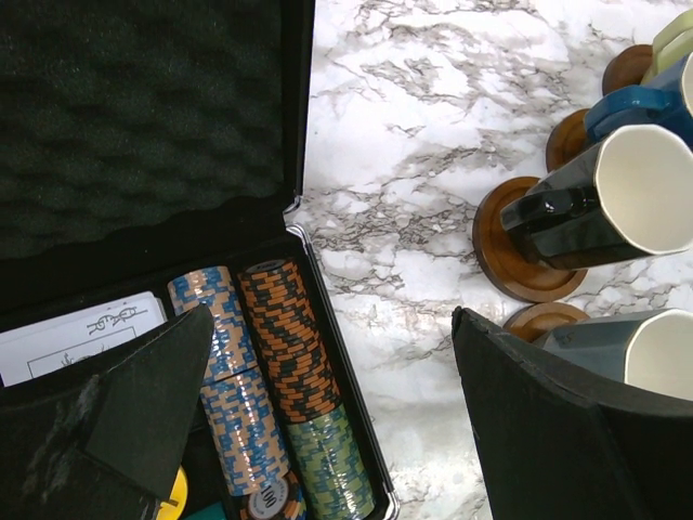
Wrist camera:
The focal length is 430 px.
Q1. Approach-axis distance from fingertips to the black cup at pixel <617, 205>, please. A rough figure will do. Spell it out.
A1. eleven centimetres

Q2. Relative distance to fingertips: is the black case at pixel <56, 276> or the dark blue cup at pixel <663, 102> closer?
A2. the black case

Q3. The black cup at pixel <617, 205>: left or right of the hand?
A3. right

